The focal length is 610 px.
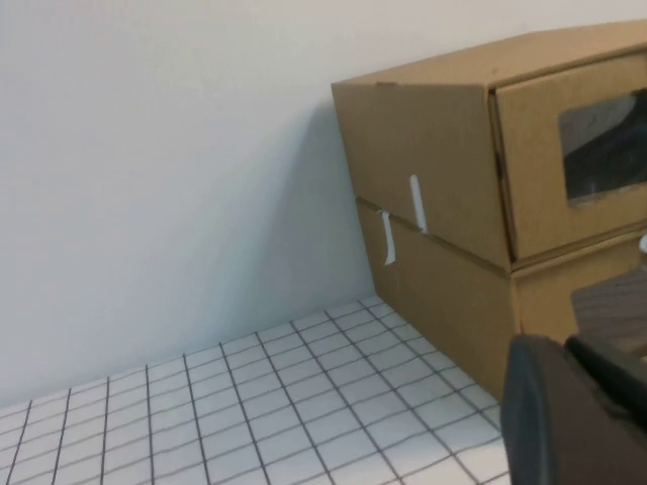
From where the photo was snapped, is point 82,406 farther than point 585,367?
Yes

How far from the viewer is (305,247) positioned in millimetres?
750

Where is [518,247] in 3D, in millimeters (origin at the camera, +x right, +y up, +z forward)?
(142, 2, 434)

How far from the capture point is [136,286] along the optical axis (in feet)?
2.33

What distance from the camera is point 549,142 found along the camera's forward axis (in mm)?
421

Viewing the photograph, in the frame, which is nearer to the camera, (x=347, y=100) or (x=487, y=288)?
(x=487, y=288)

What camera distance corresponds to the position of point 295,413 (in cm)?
59.1

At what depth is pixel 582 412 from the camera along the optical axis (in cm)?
8.5

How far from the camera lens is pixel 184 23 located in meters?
0.64

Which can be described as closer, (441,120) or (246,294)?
(441,120)

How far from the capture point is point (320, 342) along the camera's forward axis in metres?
0.72

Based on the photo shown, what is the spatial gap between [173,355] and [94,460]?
0.17 metres

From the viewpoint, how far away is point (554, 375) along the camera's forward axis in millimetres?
96

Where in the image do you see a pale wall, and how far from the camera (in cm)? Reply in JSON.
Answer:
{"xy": [153, 152], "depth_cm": 67.0}

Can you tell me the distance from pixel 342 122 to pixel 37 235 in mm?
353

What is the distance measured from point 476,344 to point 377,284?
0.24 metres

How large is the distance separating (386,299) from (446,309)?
7.18 inches

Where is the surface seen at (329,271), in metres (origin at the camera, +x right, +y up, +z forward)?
(0.015, -0.026, 0.767)
